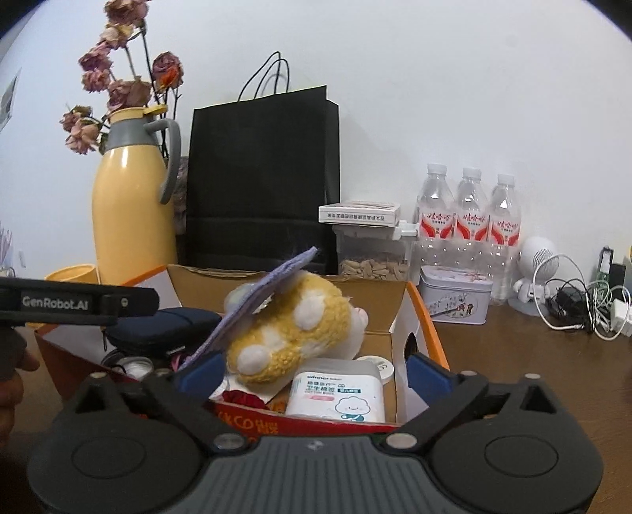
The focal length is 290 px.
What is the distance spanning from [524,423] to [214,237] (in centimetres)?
48.0

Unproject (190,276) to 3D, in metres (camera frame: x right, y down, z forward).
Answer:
(-0.167, -0.012, 0.367)

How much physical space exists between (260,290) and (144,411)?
0.358ft

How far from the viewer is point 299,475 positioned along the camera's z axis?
45 millimetres

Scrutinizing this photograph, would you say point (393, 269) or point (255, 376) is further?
point (393, 269)

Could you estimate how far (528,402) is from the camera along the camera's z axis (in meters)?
0.070

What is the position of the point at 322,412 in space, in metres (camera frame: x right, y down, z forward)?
(0.004, 0.075, 0.162)

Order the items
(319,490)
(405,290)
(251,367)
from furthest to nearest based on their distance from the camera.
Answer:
(405,290)
(251,367)
(319,490)

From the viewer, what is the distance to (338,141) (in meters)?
0.460

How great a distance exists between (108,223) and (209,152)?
0.666 ft

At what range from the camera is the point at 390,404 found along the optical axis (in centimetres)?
23.0

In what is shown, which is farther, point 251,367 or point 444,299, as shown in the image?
point 444,299

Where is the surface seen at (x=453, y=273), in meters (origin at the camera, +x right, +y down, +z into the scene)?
(0.200, -0.017, 0.395)

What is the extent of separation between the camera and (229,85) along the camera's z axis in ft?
1.571

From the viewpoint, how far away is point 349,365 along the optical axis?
20.7 cm

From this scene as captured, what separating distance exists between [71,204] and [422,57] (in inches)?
41.95

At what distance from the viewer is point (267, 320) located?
0.200 metres

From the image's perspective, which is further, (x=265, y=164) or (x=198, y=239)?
(x=198, y=239)

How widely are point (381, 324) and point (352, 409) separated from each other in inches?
7.38

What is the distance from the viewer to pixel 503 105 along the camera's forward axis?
37.1cm

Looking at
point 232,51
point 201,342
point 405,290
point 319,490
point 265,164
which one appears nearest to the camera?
point 319,490

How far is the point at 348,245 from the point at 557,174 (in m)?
0.433

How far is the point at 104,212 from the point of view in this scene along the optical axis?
32.5cm
